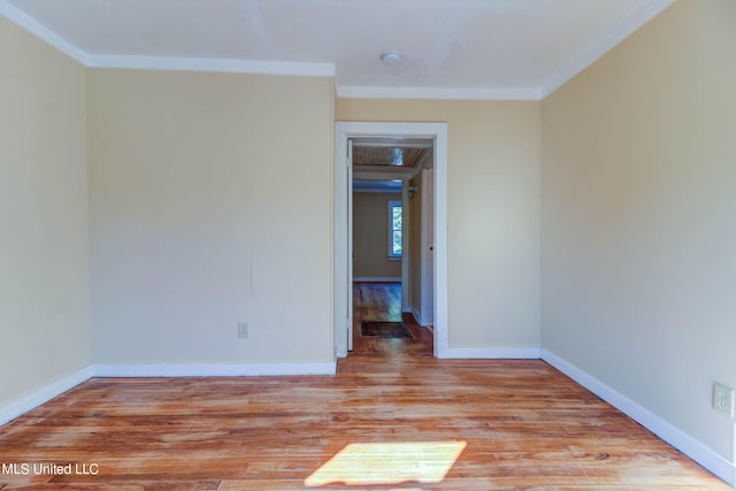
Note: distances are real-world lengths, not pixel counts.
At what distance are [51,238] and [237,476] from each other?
1979 mm

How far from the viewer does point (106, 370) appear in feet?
8.82

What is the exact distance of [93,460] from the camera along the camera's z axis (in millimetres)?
1681

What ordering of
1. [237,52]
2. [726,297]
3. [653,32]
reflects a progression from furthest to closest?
[237,52]
[653,32]
[726,297]

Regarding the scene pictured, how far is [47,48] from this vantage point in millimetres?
2289

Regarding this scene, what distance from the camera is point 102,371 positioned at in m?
2.69

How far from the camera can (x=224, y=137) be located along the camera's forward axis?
2711 millimetres

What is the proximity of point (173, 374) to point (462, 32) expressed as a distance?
10.3 ft

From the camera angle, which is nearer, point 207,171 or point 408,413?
point 408,413

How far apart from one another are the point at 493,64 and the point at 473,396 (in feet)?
7.83

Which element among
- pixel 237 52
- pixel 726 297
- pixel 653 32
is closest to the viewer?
pixel 726 297

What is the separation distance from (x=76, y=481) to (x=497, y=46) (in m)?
3.29

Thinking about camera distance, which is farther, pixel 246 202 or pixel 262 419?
pixel 246 202

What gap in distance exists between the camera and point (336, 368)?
2.86 m

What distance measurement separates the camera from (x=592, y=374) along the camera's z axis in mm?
2469

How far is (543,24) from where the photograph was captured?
2164 millimetres

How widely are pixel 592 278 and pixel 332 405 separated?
1.95m

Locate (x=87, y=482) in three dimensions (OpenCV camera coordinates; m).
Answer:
(-1.20, 1.01, 1.53)

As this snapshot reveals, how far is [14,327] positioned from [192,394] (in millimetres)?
1077

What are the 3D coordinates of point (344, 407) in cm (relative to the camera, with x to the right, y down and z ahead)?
(-15, 100, 221)

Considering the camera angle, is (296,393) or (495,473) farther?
(296,393)

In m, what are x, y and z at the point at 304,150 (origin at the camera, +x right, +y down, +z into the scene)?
(-0.49, -0.73, 2.73)

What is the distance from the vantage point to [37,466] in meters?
1.63
